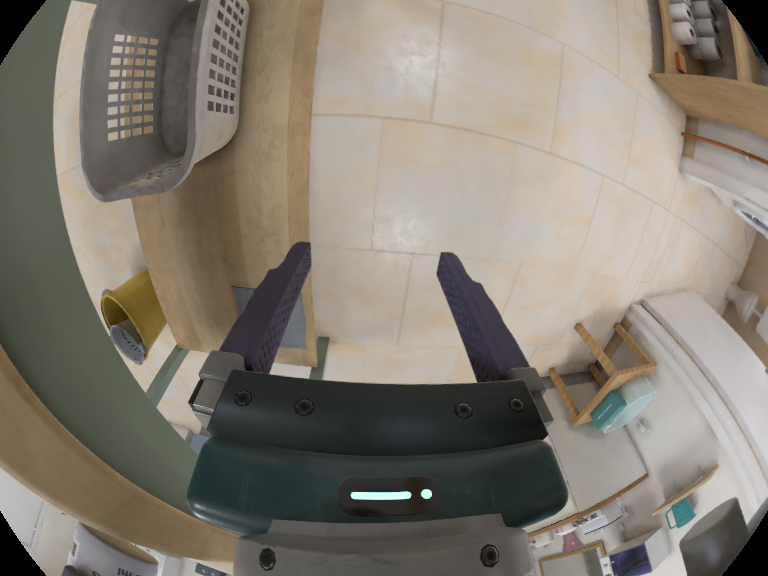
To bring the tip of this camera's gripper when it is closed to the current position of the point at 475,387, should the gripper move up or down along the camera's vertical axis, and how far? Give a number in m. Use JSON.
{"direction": "down", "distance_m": 0.045}

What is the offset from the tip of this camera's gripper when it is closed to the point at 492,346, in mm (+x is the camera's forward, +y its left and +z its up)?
(-74, -46, -41)

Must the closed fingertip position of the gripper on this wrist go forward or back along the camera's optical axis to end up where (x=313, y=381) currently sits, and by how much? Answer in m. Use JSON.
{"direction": "back", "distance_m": 0.106}

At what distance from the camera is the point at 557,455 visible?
92.0 centimetres

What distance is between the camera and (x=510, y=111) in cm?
66.5

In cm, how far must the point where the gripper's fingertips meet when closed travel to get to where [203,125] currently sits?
46.4

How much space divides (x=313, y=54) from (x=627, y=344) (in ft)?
6.46

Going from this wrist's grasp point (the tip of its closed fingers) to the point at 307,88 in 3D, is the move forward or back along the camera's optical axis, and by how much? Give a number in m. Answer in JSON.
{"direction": "forward", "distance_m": 0.325}

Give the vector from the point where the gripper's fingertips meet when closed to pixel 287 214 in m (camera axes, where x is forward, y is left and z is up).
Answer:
(0.493, 0.251, 0.176)

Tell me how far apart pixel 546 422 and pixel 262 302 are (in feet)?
0.37

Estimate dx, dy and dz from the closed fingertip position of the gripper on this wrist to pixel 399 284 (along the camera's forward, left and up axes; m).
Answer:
(0.829, -0.063, -0.006)

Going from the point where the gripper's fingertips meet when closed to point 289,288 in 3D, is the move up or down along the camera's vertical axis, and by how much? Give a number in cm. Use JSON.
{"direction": "down", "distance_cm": 1.9}

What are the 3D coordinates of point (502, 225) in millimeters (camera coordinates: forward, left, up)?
(879, -426, 225)

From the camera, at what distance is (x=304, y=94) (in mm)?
500

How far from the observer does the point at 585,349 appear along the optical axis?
1.28 meters

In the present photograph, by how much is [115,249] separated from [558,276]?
6.903 feet

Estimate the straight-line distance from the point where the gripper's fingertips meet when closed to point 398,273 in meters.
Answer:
0.81

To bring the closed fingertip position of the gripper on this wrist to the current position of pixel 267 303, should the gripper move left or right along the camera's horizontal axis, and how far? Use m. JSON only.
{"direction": "left", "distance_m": 0.042}

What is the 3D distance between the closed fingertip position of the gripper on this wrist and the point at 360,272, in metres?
0.80

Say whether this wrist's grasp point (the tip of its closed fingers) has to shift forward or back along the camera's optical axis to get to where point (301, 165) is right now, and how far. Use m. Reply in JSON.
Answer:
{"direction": "forward", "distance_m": 0.428}
